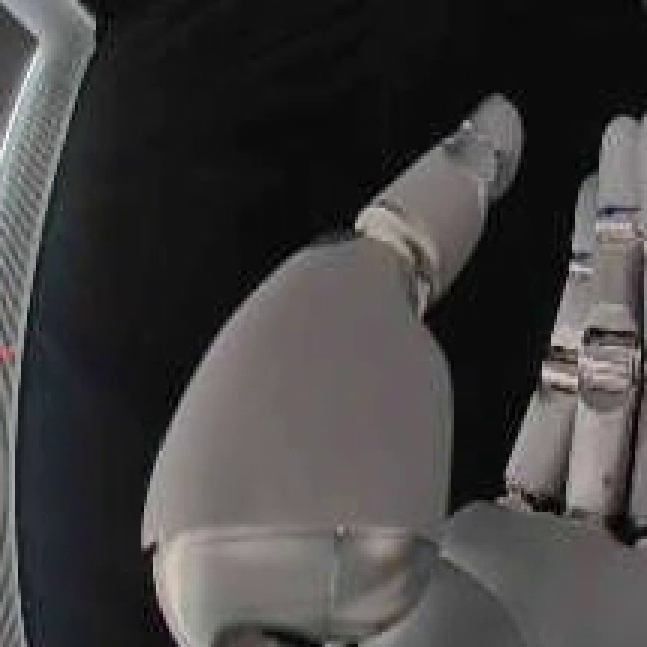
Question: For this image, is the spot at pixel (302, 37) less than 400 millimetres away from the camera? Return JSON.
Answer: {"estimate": false}

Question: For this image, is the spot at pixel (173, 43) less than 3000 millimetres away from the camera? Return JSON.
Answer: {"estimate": true}

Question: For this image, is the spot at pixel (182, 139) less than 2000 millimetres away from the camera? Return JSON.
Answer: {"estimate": true}

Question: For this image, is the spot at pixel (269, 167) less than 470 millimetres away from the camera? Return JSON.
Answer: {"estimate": false}

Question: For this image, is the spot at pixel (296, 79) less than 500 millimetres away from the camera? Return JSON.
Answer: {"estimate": false}

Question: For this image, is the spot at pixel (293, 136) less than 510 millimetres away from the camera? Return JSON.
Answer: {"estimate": false}

